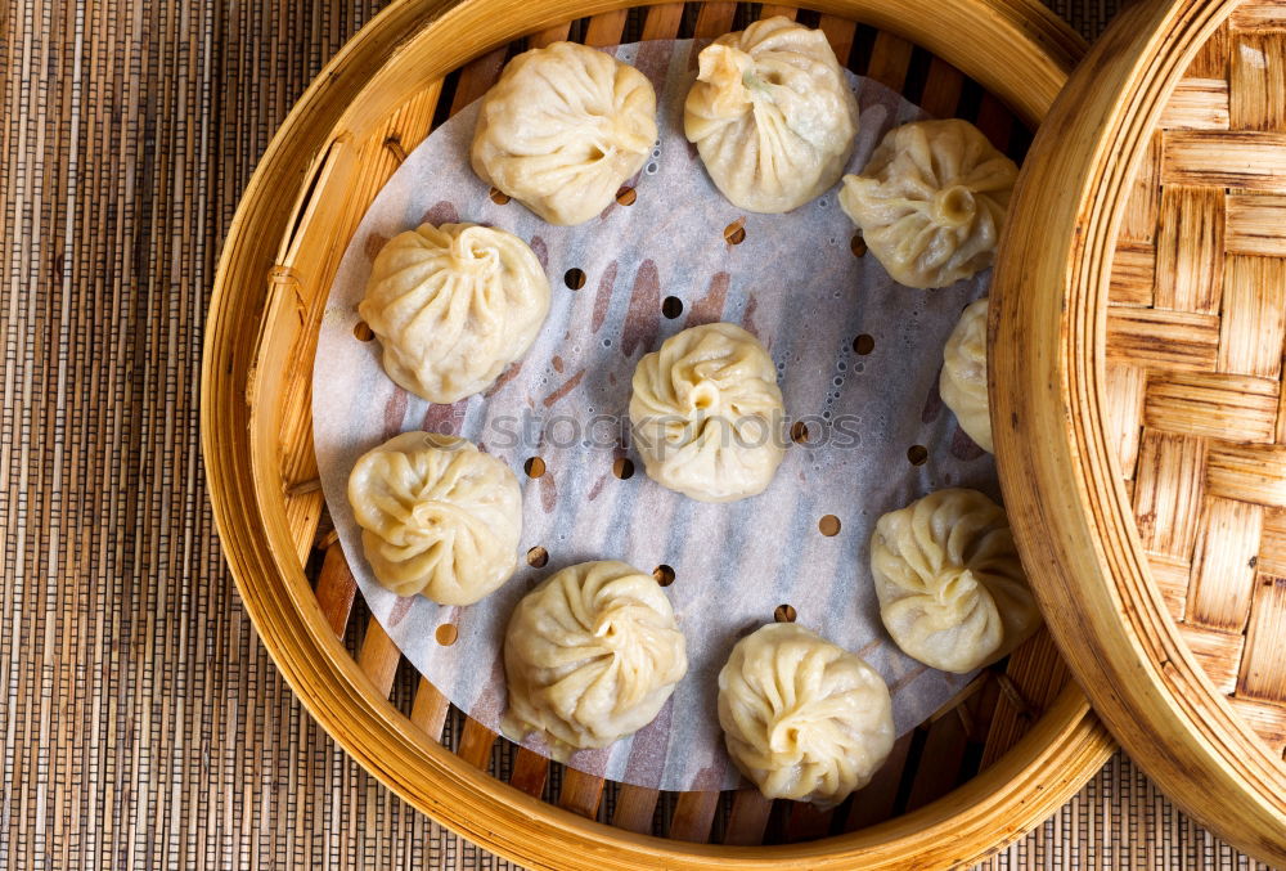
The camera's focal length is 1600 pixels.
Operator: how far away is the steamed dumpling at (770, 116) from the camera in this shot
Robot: 42.5 cm.
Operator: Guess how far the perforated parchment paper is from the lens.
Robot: About 43.6 cm from the camera.
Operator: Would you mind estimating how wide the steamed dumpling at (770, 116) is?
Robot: It measures about 4.6 cm.
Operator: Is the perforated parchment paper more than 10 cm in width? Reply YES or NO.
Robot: YES
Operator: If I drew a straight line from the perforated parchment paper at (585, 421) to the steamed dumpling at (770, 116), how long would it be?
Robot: Approximately 9.6 cm.
